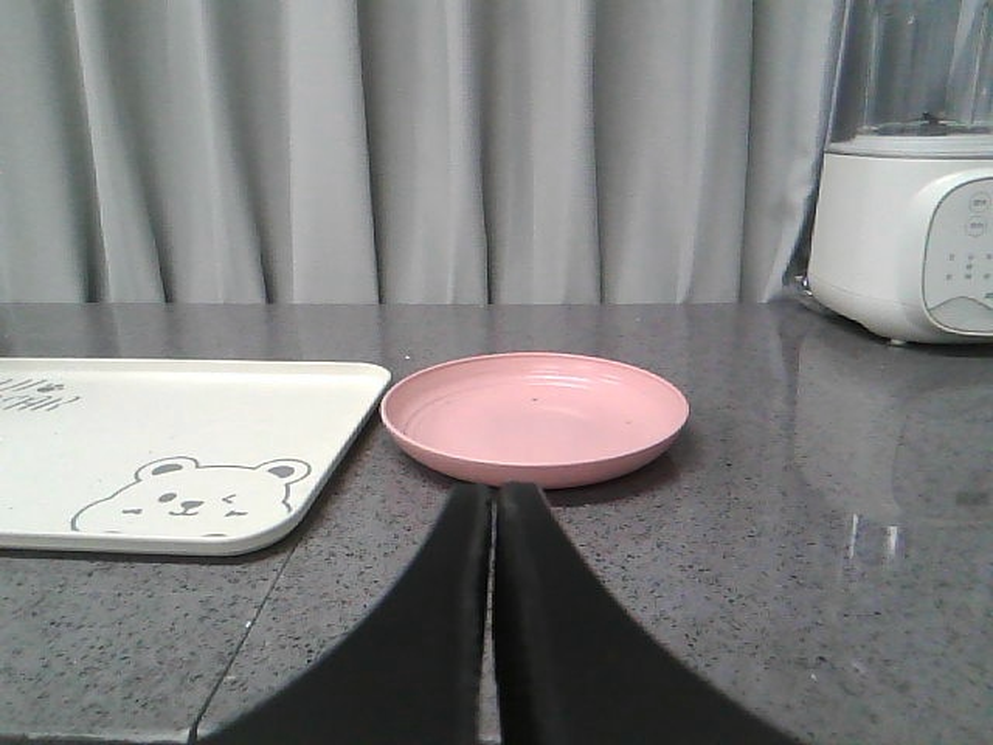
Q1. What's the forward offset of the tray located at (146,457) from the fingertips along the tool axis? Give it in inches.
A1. 12.9

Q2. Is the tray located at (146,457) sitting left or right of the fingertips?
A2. left

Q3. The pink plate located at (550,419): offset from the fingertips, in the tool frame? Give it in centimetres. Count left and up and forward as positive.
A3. (-4.1, -16.5, 37.7)

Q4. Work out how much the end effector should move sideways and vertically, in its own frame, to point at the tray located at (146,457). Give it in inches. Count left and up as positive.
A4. (8.5, -6.5)

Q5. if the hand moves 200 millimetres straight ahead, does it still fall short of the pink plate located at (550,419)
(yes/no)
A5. Yes.

